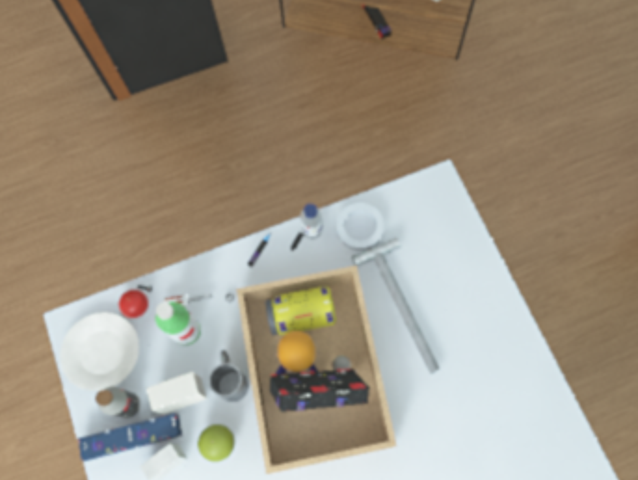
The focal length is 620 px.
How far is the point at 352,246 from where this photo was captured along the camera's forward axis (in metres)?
1.389

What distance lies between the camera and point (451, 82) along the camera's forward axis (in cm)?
256.3

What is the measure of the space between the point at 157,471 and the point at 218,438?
0.431ft

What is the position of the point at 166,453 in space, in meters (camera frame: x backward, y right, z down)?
(-1.202, -0.299, 0.418)

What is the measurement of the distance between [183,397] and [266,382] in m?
0.181

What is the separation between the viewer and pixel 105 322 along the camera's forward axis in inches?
53.44

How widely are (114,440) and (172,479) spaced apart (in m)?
0.141

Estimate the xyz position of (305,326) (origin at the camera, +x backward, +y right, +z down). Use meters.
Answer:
(-1.287, -0.027, 0.182)

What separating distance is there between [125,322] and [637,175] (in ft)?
6.594

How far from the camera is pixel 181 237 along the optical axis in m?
2.358

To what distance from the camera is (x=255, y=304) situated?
1.369 meters

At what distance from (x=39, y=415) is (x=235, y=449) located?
119.2cm

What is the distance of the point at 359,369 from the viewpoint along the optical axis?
1310 millimetres

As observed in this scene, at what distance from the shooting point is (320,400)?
1.163 meters

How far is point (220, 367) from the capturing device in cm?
123.6

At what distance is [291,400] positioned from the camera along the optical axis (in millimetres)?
1141

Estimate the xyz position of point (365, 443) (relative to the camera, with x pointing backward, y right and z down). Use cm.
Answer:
(-125.6, 9.6, 42.1)
